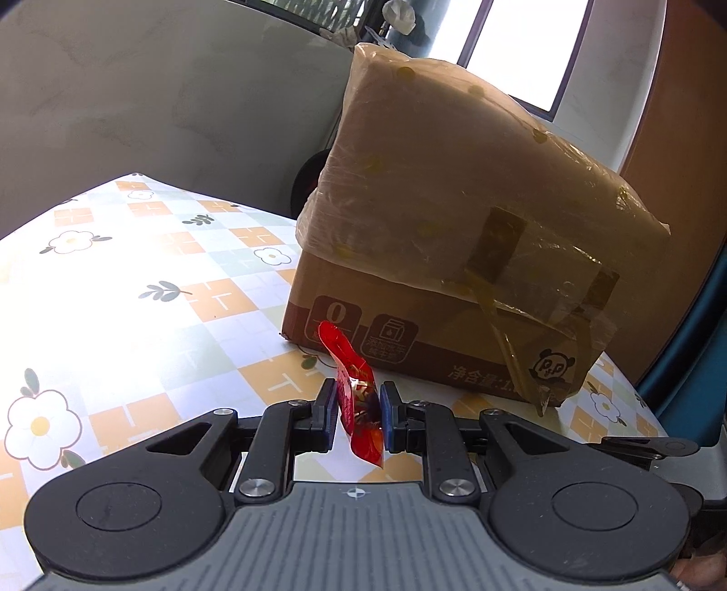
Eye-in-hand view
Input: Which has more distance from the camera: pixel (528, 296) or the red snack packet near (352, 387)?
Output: pixel (528, 296)
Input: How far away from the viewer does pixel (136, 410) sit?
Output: 14.8 cm
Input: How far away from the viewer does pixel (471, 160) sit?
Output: 17.2 cm
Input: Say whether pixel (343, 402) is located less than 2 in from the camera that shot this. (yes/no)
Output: no
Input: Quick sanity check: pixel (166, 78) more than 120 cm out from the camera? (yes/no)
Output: no
